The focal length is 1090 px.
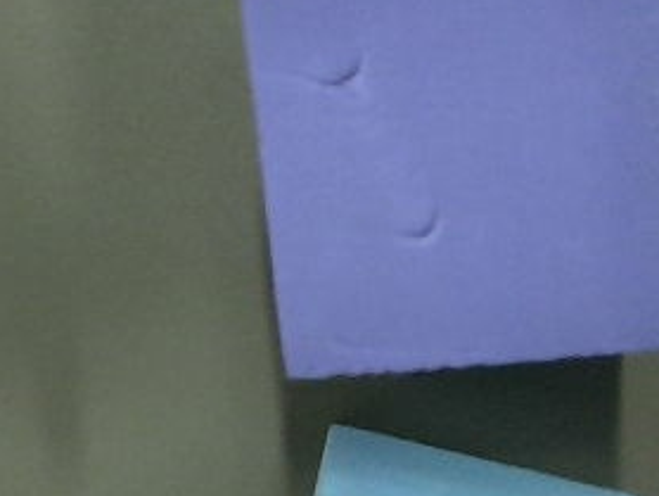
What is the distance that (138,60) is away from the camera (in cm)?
24.1

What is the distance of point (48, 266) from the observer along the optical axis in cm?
24.4

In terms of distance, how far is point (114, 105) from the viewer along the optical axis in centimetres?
24.2

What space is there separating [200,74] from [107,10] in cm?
2.6

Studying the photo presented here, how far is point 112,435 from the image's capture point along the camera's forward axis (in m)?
0.246

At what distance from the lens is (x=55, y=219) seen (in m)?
0.244

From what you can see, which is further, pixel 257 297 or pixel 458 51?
pixel 257 297

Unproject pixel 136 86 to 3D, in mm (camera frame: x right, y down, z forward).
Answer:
(-43, -36, 242)

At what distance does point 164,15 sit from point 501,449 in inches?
4.74

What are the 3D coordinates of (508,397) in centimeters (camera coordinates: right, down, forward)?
(3.8, 3.2, 24.2)

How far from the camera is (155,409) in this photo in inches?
9.65

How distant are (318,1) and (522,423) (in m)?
0.110

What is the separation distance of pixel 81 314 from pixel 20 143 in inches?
1.62

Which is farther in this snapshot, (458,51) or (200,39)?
(200,39)

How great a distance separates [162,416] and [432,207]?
97 millimetres

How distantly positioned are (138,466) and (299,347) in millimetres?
83

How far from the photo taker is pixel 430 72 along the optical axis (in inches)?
6.97

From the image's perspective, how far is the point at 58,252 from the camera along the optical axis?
244 millimetres

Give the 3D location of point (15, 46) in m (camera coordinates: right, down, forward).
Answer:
(-0.071, -0.046, 0.242)

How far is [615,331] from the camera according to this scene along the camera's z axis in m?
0.177
